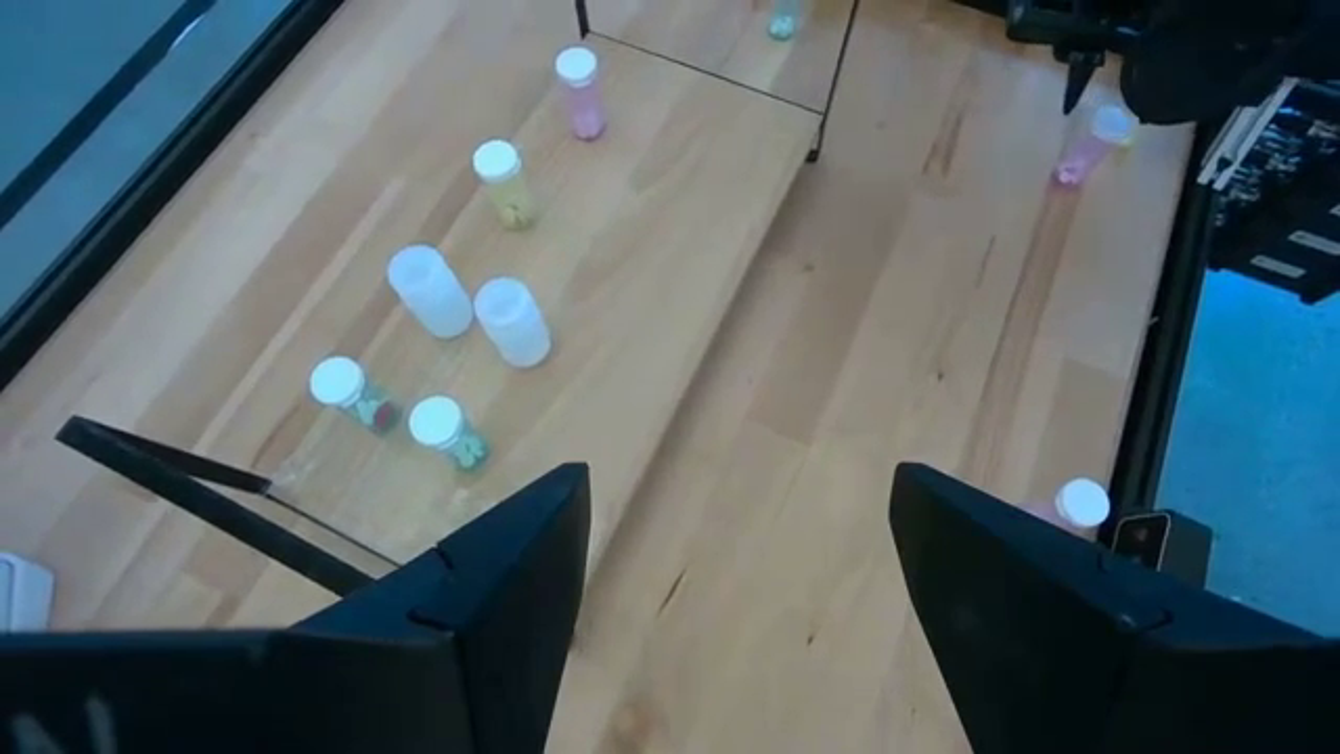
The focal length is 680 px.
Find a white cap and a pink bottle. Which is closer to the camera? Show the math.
White cap: at (338, 384), depth ≈ 35.8 cm
Pink bottle: at (574, 63), depth ≈ 43.6 cm
Depths: 35.8 < 43.6
Closer to the camera: white cap
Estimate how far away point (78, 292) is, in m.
0.490
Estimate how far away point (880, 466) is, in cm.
45.0
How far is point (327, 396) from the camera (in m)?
0.356
